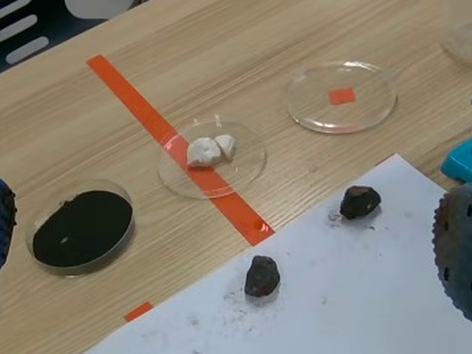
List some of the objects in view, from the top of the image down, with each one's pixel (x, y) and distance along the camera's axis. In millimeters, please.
1. orange tape strip: [342, 96], 461 mm
2. clear petri dish: [345, 97], 459 mm
3. white rock: [227, 143], 434 mm
4. white rock: [203, 151], 434 mm
5. clear petri dish: [249, 161], 432 mm
6. black rock: [358, 202], 360 mm
7. petri dish with black powder: [88, 224], 421 mm
8. orange tape strip: [252, 227], 386 mm
9. black rock: [263, 277], 337 mm

